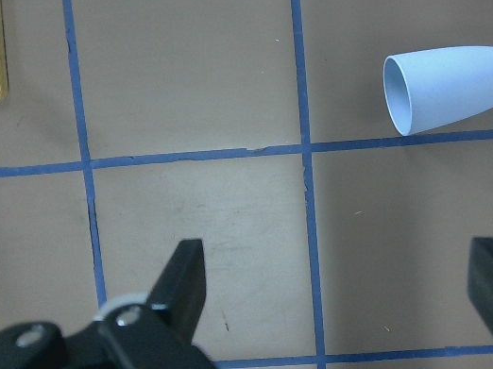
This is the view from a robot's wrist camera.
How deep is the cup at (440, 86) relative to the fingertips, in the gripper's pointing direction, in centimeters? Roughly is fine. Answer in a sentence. The gripper's remaining advance to be level with the cup at (440, 86) is 25 cm.
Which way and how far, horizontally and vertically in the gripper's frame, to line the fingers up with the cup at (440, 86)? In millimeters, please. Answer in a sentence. The sideways and vertical offset from the gripper's axis to the cup at (440, 86) is 103 mm to the right and 38 mm up.
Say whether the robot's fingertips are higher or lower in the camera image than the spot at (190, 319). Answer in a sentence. The robot's fingertips are higher in the camera image.
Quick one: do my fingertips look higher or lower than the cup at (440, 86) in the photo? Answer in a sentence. In the photo, the fingertips appear lower than the cup at (440, 86).
